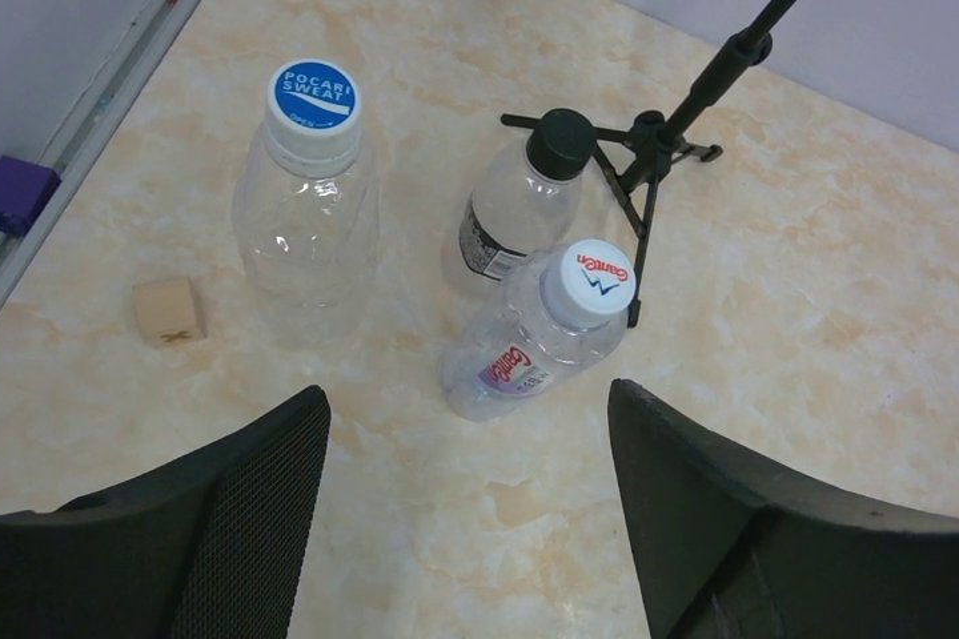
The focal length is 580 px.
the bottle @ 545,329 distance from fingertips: 8.8 centimeters.
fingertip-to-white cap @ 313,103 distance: 10.2 centimeters.
